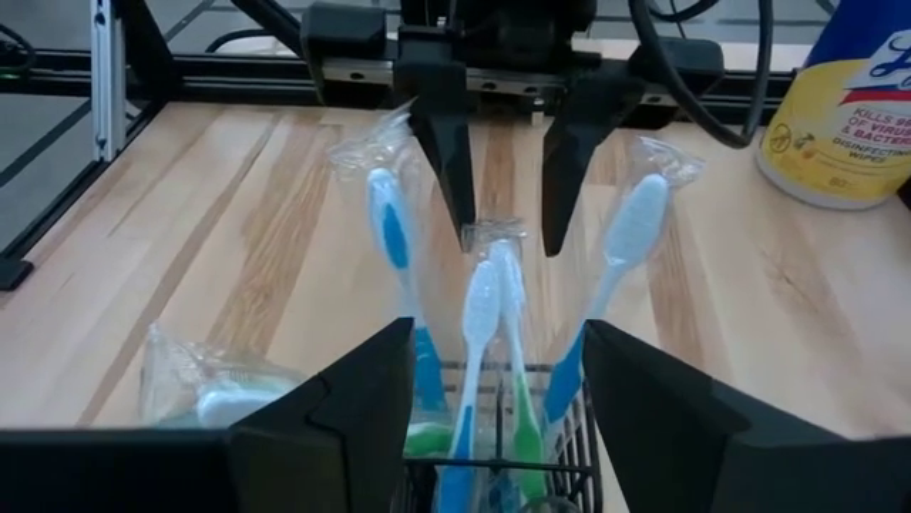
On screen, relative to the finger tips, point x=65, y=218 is higher.
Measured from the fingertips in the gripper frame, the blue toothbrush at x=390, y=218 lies 2.9 cm left, 2.0 cm up and 3.1 cm forward.
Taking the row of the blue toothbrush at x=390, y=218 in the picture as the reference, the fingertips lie below it.
